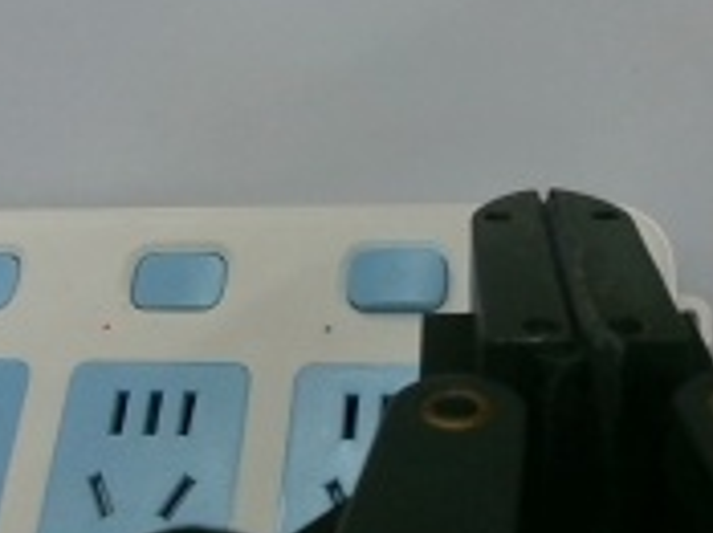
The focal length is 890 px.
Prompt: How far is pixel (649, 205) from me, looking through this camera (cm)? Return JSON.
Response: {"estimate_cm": 18.9}

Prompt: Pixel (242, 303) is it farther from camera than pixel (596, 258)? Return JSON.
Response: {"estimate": true}

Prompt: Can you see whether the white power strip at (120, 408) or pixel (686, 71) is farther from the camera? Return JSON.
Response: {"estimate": "pixel (686, 71)"}

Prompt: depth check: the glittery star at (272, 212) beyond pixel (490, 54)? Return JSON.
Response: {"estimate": null}

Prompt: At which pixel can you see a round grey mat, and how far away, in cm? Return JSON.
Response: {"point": null, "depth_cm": null}

